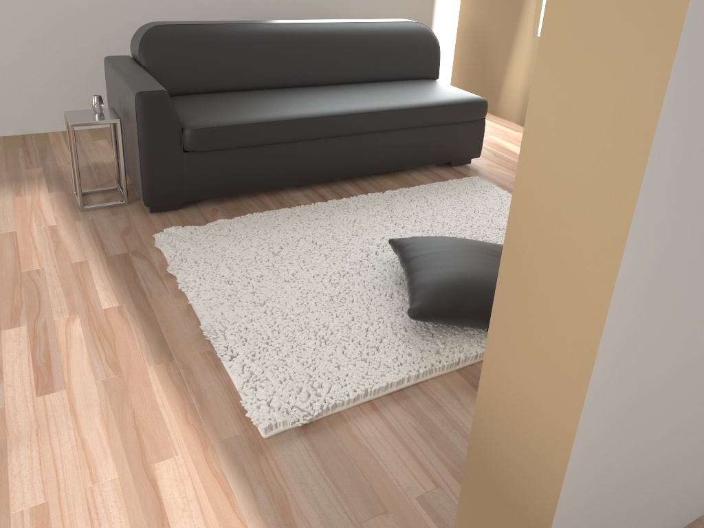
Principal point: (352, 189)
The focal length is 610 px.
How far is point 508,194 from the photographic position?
140 inches

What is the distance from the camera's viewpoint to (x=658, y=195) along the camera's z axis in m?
0.95

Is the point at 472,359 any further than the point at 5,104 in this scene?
No

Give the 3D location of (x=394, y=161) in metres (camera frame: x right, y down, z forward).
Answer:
(0.26, -0.17, 3.72)

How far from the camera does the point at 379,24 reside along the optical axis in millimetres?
4191

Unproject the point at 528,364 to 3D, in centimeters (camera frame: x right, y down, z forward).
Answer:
(35, 34, 118)

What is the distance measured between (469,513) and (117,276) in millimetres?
1732

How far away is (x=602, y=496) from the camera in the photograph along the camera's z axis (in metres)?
1.26

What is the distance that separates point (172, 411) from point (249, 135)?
1.61 metres

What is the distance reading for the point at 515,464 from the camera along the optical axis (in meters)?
1.26

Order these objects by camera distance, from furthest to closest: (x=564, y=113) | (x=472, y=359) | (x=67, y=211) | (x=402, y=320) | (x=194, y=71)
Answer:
(x=194, y=71)
(x=67, y=211)
(x=402, y=320)
(x=472, y=359)
(x=564, y=113)

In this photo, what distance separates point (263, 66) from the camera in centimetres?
371

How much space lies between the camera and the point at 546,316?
1.12 meters

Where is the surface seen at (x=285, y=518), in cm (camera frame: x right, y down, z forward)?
(-17, 84, 154)

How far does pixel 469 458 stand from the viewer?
140cm

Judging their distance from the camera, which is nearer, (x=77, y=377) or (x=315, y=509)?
(x=315, y=509)

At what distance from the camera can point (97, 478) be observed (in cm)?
162

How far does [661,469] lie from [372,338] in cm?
104

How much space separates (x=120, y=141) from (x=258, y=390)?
1682 millimetres

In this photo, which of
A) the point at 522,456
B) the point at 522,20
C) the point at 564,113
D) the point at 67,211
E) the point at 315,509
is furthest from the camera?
the point at 522,20

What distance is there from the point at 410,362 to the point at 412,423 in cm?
25

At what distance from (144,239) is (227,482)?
1.50 meters

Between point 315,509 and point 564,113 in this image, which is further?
point 315,509
